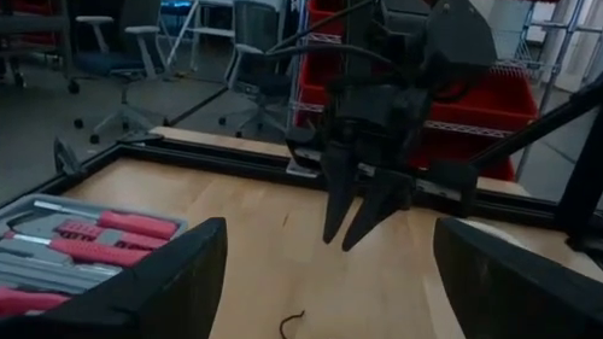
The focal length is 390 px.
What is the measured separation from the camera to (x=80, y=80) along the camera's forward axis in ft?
14.034

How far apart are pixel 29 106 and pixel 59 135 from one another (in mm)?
831

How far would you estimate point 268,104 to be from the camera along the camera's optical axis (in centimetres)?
328.1

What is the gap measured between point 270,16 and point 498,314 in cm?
377.9

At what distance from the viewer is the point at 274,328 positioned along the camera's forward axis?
1.199 feet

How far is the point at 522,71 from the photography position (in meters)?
1.996

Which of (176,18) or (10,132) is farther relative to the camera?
(176,18)

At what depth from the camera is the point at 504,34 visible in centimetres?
221.3

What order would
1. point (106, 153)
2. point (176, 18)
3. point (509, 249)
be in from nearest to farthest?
point (509, 249) → point (106, 153) → point (176, 18)

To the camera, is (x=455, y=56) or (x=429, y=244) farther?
(x=429, y=244)

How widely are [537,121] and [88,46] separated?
3601 millimetres

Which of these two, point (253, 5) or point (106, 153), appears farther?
point (253, 5)

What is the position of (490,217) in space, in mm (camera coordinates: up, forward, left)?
(-77, 622, -300)

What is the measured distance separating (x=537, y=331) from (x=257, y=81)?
126.10 inches

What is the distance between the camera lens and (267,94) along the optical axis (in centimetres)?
315.6

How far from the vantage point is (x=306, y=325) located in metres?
0.375

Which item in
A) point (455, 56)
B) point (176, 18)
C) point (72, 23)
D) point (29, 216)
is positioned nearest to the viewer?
point (455, 56)

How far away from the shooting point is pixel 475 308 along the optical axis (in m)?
0.087

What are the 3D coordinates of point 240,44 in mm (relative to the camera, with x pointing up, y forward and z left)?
(1090, 3381, 531)

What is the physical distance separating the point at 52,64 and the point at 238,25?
2.689m

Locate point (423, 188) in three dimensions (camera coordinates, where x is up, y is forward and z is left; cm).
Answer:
(-1.7, 34.9, -10.9)

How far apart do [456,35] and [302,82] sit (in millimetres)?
1601

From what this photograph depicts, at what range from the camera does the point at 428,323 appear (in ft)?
1.295
